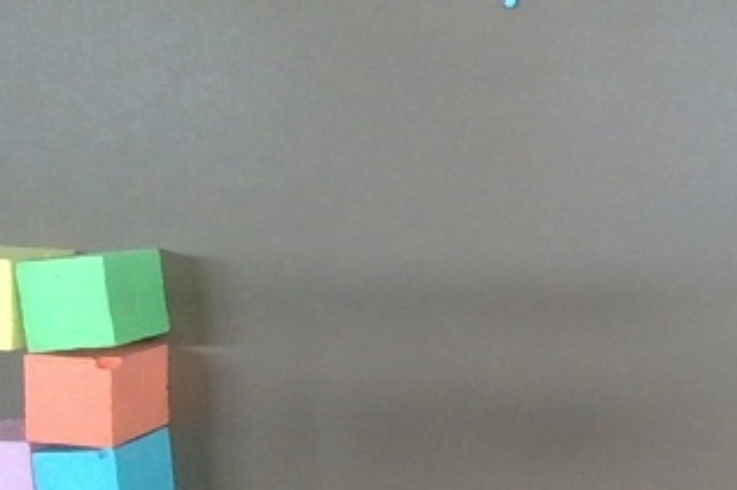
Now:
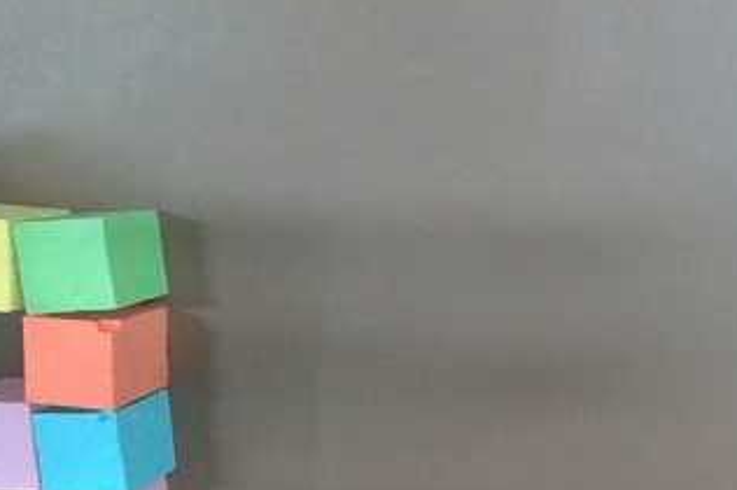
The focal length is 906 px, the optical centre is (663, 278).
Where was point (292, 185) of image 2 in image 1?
[290, 221]
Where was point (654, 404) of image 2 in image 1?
[653, 435]
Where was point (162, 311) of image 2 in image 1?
[162, 349]
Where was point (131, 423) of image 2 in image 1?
[131, 461]
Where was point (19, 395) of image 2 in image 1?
[20, 434]
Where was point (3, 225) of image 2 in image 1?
[6, 264]
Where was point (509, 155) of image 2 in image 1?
[503, 186]
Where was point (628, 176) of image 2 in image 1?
[622, 204]
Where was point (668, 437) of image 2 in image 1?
[668, 468]
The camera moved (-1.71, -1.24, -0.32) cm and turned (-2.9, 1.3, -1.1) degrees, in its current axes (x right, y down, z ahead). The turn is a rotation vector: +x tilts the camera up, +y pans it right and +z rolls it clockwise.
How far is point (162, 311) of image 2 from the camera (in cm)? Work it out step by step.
Match in image 1: (162, 349)
Lens distortion: small
Without the rotation = (162, 349) rotated by (2.9, -1.3, 1.1) degrees = (135, 294)
Disparity in x = 135 - 162 = -27 px
Pixels from centre = 135 - 663 = -528 px
Depth = (focal length × move right - pixels from centre × move ahead) / disparity = (906 × (-1.71) - (-528) × (-0.32)) / (-27) = (-1549.26 - 168.96) / (-27) = -1718.22 / (-27) = 63.6 cm
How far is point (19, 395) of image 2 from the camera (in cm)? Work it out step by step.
Match in image 1: (20, 434)
Lens distortion: too large to triangulate
Depth ≈ 60.9 cm
